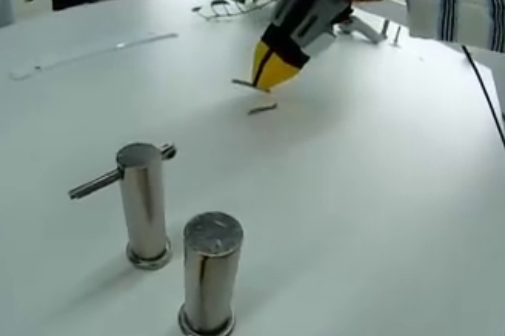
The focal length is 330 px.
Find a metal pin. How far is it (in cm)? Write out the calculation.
Position in the image: (214, 235)
Edges: (186, 276), (235, 279)
Apparent size = √((235 − 186)² + (279 − 276)²) = 49 px
True size ≈ 1.7 cm
Depth = focal length × true size / apparent size = 330 × 1.7 / 49 = 11.4 cm
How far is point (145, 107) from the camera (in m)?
0.29
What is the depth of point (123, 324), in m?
0.14
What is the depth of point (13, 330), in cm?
12.8
